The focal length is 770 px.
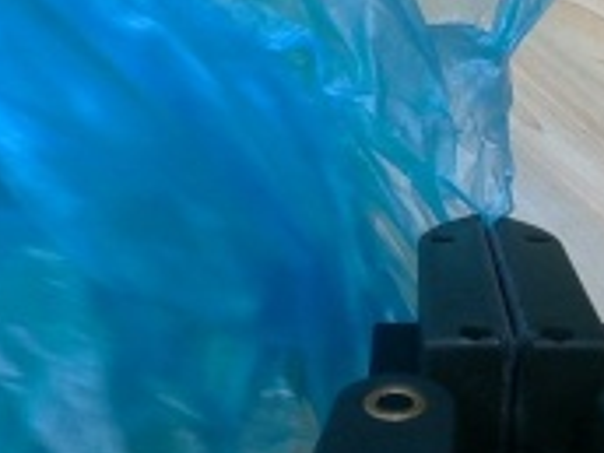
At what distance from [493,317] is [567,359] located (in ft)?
0.034

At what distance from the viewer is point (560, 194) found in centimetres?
30.9

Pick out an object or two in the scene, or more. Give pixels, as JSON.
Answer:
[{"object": "bag", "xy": [489, 159]}]

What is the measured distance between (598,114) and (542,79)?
0.030 m

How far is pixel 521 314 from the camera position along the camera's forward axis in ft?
0.273

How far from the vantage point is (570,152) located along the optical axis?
317mm

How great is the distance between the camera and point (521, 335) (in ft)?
0.260

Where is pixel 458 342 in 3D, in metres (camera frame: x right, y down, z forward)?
(0.016, 0.012, 0.078)

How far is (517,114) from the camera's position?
1.083ft

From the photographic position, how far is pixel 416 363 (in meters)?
0.088

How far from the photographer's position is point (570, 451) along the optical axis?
0.253ft

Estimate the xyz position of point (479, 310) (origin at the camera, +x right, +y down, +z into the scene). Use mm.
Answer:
(20, 10, 85)

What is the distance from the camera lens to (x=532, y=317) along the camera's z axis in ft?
0.269
